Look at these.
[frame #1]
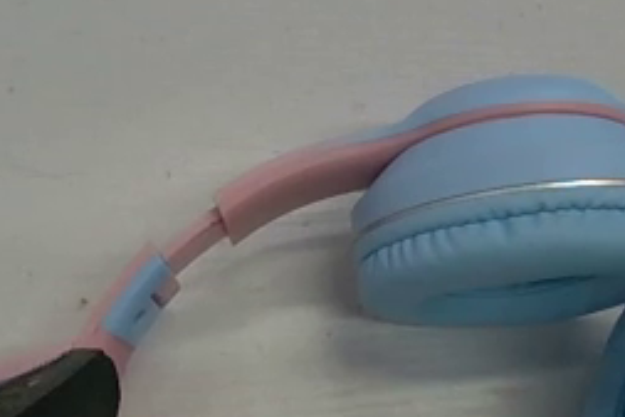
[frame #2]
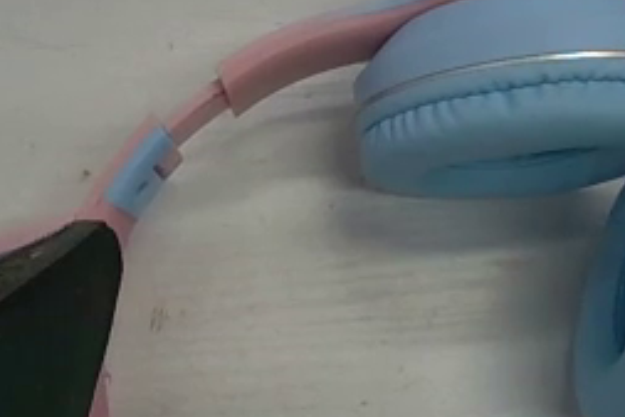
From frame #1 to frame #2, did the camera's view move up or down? down
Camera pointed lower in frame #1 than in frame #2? no
